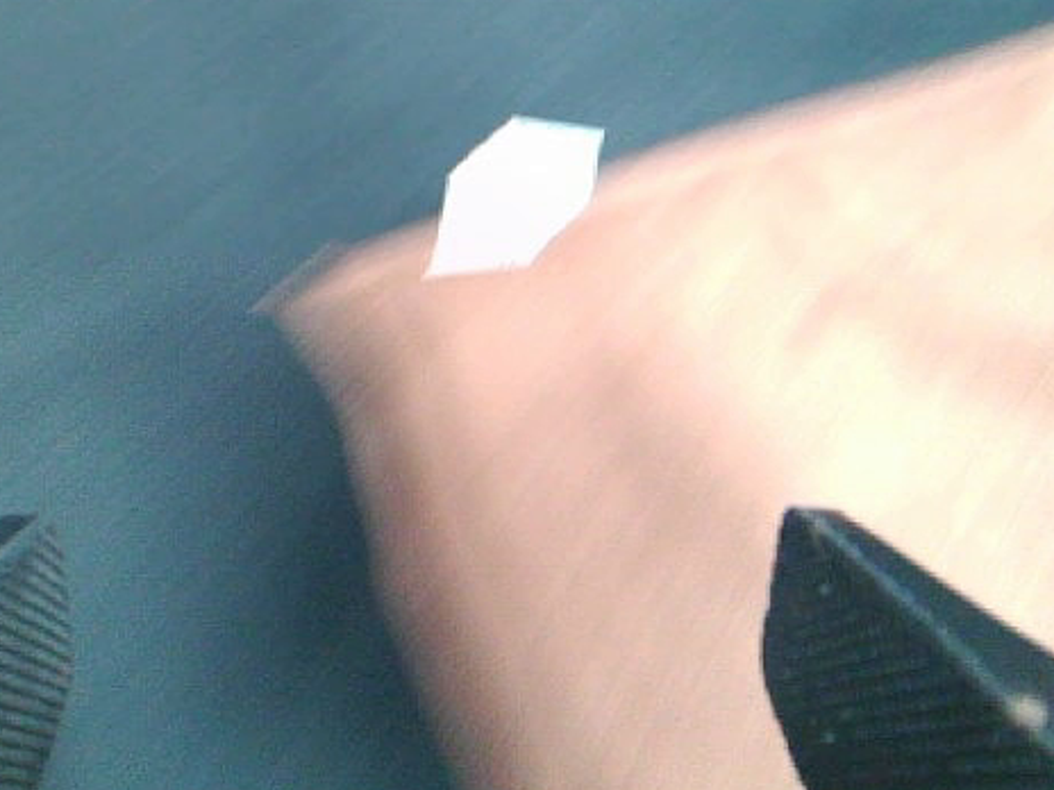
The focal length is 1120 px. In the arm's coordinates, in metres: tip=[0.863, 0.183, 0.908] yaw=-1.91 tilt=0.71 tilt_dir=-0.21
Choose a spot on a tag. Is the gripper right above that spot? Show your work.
Tag: pixel (514, 194)
Going straight down, the gripper lands at: (478, 650)
Offset right in the image ~ 0.012 m
Offset up in the image ~ 0.127 m
Image right, in the arm's axes = (cos(yaw), sin(yaw)) = (cos(-1.91), sin(-1.91)) = (-0.333, -0.943)
Image up, in the arm's axes = (-sin(yaw), cos(yaw)) = (0.943, -0.333)
Move = offset right * image right + offset up * image up = 0.012 * (-0.333, -0.943) + 0.127 * (0.943, -0.333) = (0.116, -0.054) m
New position = tip + move = (0.863, 0.183) + (0.116, -0.054) = (0.979, 0.129) m
Distance to move = sqrt(0.116**2 + (-0.054)**2) = 0.128 m
Lined up (within 0.02 m)? 0.128 >= 0.02, so no
